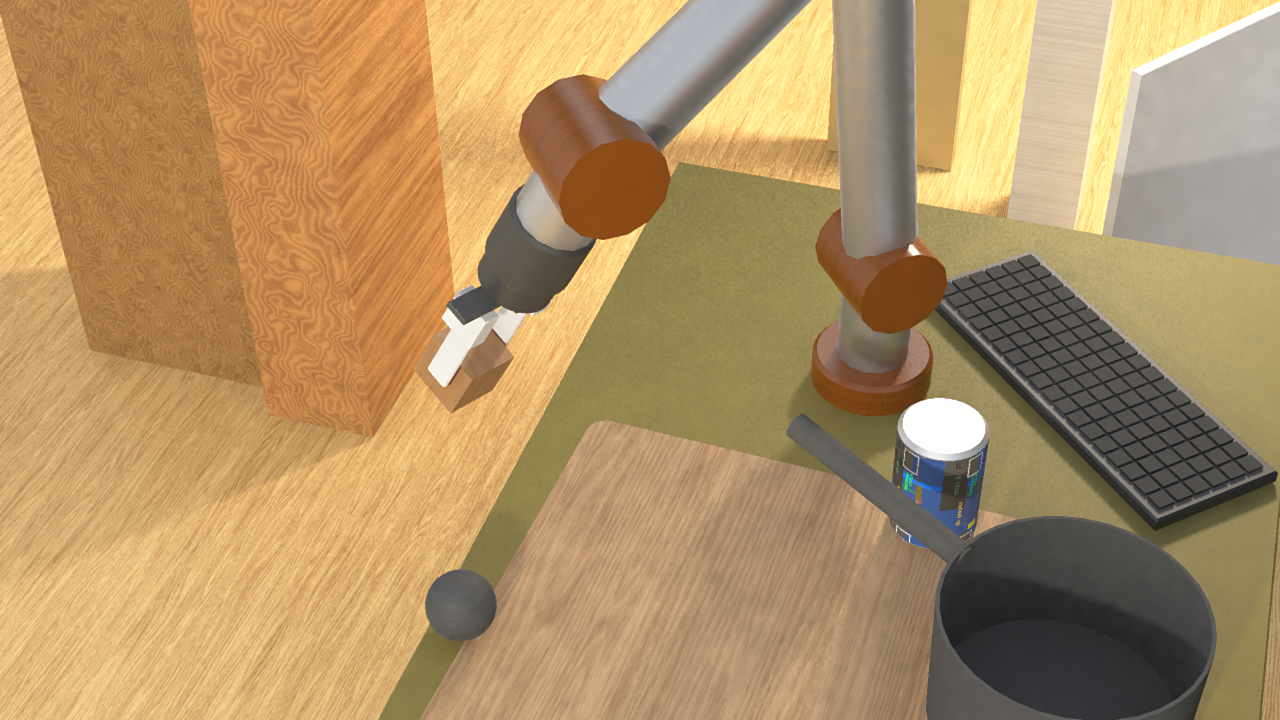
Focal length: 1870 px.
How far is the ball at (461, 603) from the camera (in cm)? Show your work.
Actual span ≈ 5.5 cm
Edges: (461, 569), (461, 640)
Span in the image = 640 − 569 = 71 px
Depth = focal length × actual span / span in the image = 1870 × 5.5 / 71 = 144.9 cm
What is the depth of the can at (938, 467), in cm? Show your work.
Actual span ≈ 7.2 cm
Edges: (894, 461), (983, 473)
Span in the image = √((983 − 894)² + (473 − 461)²) = 90 px
Depth = focal length × actual span / span in the image = 1870 × 7.2 / 90 = 149.6 cm
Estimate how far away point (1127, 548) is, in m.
1.423
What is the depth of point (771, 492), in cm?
161.7
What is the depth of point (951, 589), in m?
1.417
